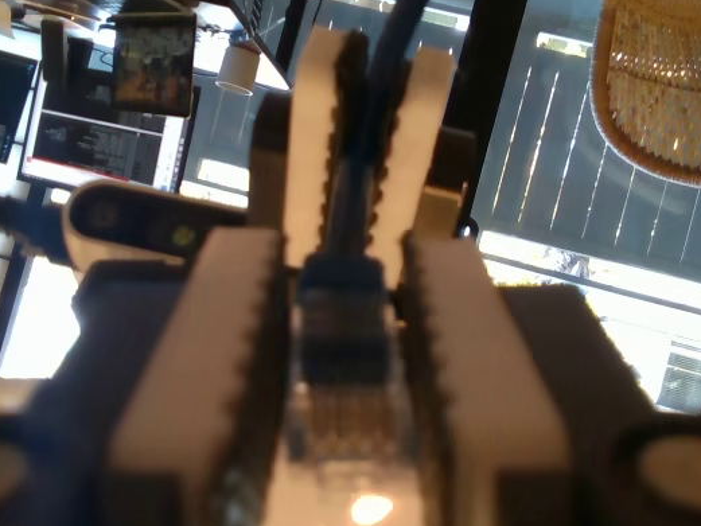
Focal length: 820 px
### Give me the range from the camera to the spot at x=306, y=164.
Approximately 0.13 metres

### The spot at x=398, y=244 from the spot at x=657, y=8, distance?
Approximately 2.26 metres

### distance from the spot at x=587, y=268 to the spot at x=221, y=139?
Approximately 1.23 metres

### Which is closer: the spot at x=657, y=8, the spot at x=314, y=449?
The spot at x=314, y=449

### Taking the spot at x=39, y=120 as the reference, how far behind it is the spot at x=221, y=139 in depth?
Approximately 0.51 metres

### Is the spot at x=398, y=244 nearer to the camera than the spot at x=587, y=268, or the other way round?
The spot at x=398, y=244

